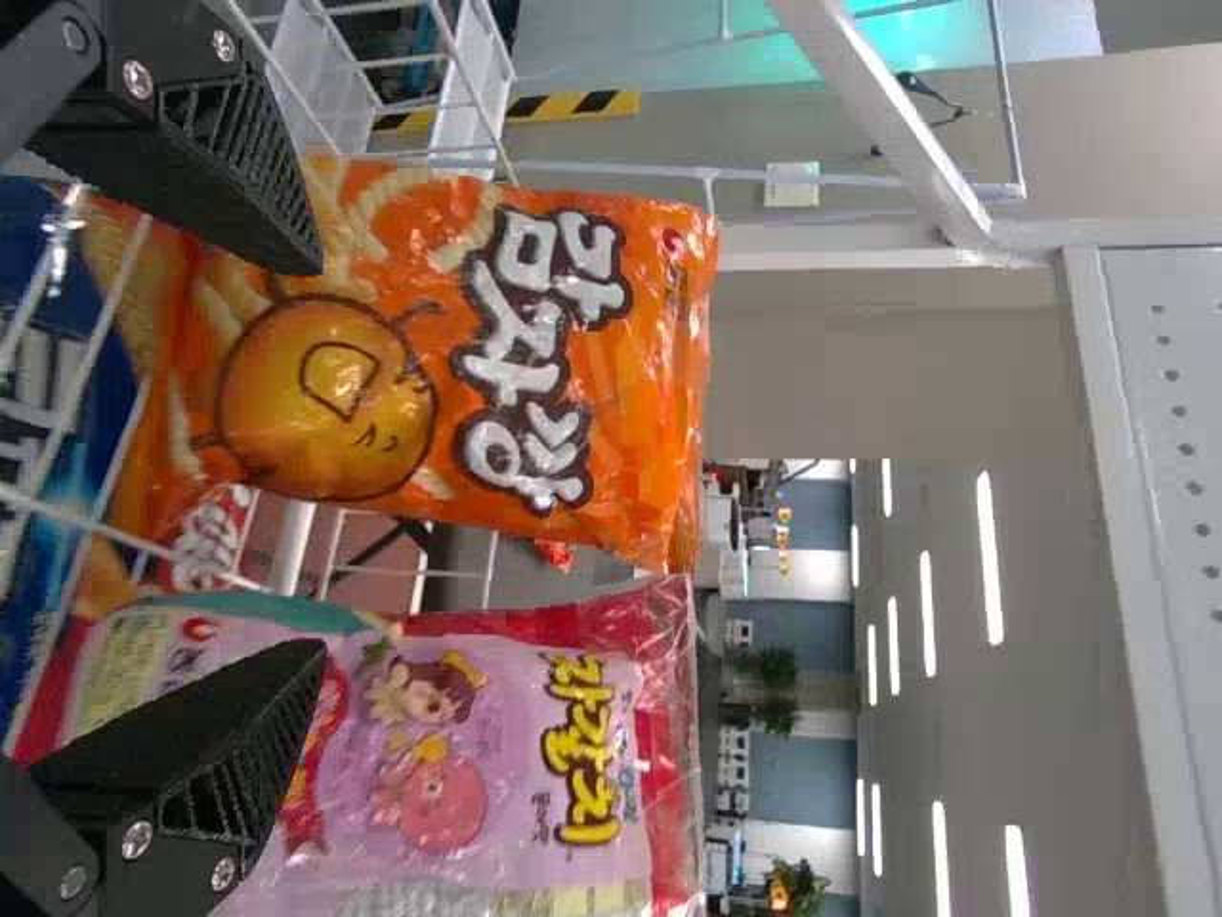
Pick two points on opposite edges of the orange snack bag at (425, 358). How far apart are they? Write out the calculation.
Physical size ≈ 20.3 cm
Edges: (175, 341), (704, 379)
Size in pixels = √((704 - 175)² + (379 - 341)²) = 530 px
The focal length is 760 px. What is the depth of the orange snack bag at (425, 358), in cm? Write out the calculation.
Distance = focal length · physical size / size in pixels = 760 · 20.3 / 530 = 29.1 cm
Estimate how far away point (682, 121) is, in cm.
182.2
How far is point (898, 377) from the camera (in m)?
1.813
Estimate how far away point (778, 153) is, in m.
1.720
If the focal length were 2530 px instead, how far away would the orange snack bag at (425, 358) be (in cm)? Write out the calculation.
Distance = focal length · physical size / size in pixels = 2530 · 20.3 / 530 = 96.9 cm
